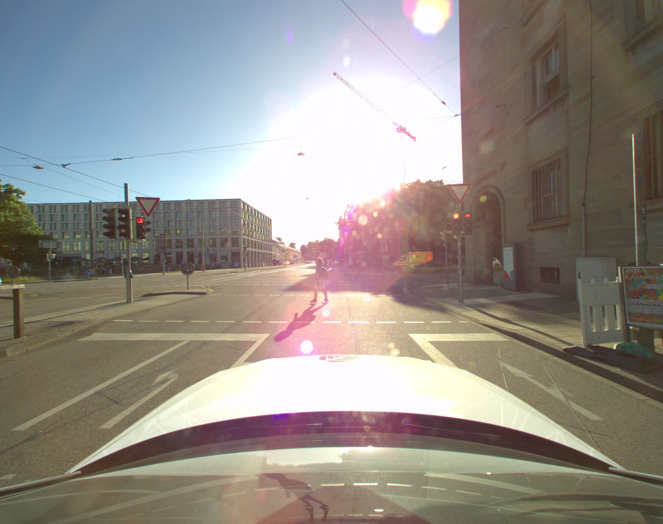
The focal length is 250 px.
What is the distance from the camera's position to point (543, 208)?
9.27 meters

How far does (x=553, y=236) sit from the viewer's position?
338 inches

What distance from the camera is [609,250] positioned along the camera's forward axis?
22.4 feet

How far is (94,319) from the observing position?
6782 mm

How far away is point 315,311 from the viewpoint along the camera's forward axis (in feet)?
25.6

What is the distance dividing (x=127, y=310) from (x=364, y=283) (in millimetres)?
12520

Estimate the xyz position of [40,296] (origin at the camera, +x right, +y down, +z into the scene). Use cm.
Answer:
(-1525, 184, 1281)

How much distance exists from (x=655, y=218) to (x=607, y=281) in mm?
4051

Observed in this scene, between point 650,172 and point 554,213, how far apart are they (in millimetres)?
2638

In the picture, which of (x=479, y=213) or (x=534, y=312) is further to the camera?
(x=479, y=213)

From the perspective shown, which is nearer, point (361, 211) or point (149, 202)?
point (149, 202)

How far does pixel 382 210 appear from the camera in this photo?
44.1 m

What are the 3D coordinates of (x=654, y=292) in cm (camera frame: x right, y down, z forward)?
(454, 46, 354)

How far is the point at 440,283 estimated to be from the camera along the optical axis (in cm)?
1602

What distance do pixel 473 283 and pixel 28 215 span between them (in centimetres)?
5950

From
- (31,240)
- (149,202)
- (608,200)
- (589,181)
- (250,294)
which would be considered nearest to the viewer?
(608,200)

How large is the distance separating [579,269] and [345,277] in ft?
54.4

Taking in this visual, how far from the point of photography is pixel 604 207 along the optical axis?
689 cm

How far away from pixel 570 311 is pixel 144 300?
14027mm

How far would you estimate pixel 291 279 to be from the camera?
69.7 feet

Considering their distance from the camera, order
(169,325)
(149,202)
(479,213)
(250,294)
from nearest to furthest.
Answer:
(169,325) → (149,202) → (250,294) → (479,213)

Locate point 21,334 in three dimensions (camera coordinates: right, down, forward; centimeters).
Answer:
(-677, 156, 533)
